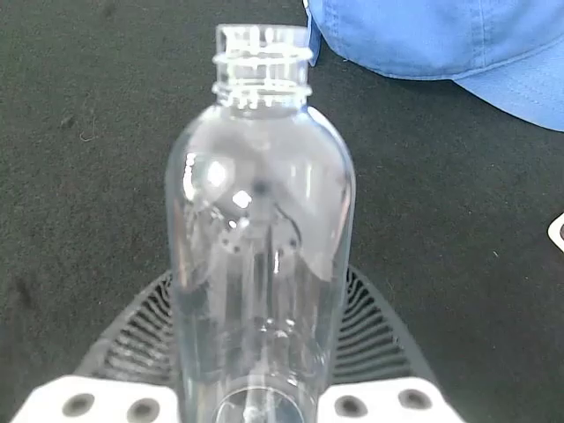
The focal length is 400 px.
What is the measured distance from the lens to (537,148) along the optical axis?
0.780 ft

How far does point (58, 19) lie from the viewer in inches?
12.96

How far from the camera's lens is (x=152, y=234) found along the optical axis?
0.833 feet

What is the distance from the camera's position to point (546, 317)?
0.211 m

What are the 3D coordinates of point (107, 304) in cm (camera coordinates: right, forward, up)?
(-10.2, 24.3, -5.9)

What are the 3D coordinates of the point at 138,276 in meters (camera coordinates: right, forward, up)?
(-0.085, 0.246, -0.042)

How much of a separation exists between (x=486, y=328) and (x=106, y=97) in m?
0.289

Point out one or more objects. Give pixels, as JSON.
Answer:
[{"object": "bottle", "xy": [260, 251]}]

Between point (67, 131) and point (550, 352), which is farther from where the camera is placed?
point (67, 131)

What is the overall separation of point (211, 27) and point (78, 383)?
0.275 metres

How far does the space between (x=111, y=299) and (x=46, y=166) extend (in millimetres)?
111

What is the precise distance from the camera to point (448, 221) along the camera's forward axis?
9.14 inches

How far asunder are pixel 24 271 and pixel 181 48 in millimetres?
189

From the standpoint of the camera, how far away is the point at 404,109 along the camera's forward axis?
0.257 metres

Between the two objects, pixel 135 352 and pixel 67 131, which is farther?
pixel 67 131

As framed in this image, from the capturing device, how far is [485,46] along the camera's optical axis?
0.226 meters

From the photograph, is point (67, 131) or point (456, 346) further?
point (67, 131)

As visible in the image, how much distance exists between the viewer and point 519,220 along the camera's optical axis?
227mm
